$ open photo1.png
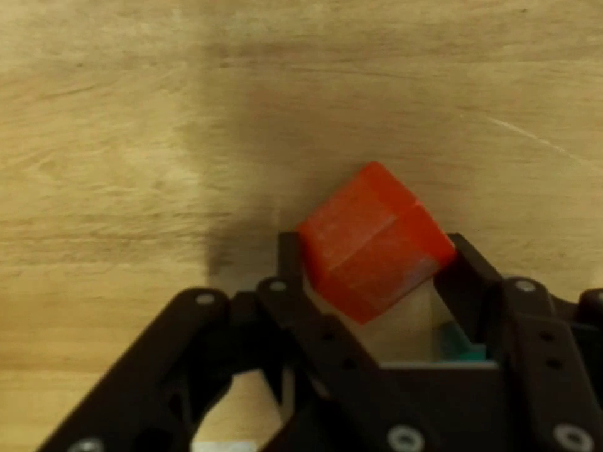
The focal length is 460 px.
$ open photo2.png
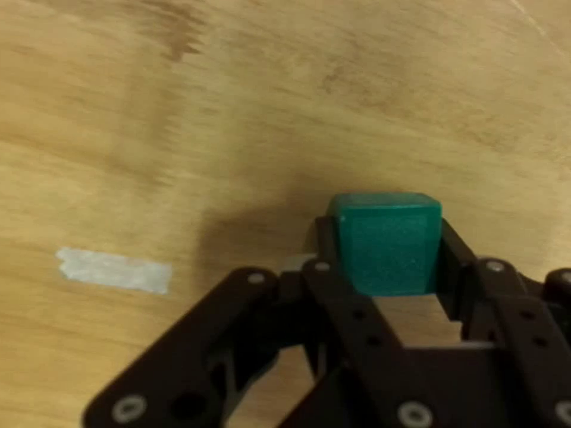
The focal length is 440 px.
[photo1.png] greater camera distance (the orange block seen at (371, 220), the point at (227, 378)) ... orange block seen at (371, 220)
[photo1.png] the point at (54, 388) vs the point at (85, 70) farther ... point at (54, 388)
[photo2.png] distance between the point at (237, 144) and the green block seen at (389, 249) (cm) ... 6.7
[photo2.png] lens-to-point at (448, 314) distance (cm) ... 14.3
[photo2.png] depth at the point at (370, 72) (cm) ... 15.9
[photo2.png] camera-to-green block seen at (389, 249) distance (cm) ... 14.6
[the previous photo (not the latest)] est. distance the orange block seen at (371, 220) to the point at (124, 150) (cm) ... 9.4
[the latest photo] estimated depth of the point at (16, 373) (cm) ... 17.8
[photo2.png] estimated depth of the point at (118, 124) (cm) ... 15.9
